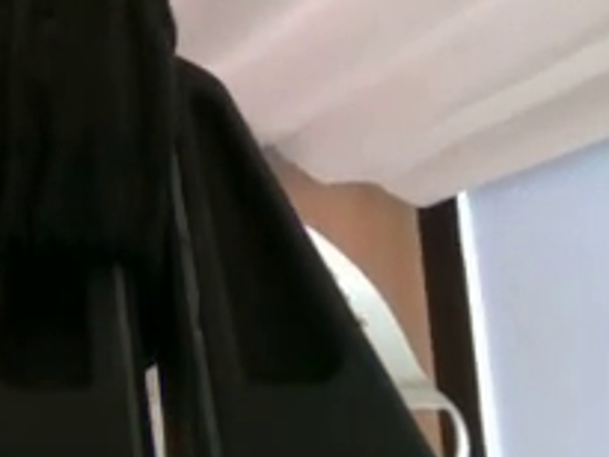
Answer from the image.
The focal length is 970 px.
How far is pixel (500, 256) from me, looking through this camera? Answer in a sentence. -> In this image, the depth of pixel (500, 256) is roughly 1.50 meters.
How far into the scene is pixel (518, 280), counting from the camera? Answer in a sentence. -> Pixel (518, 280) is at a depth of 1.46 meters.
What's the depth of pixel (349, 203) in this frame? Answer in a sentence. -> The camera depth at pixel (349, 203) is 1.60 meters.
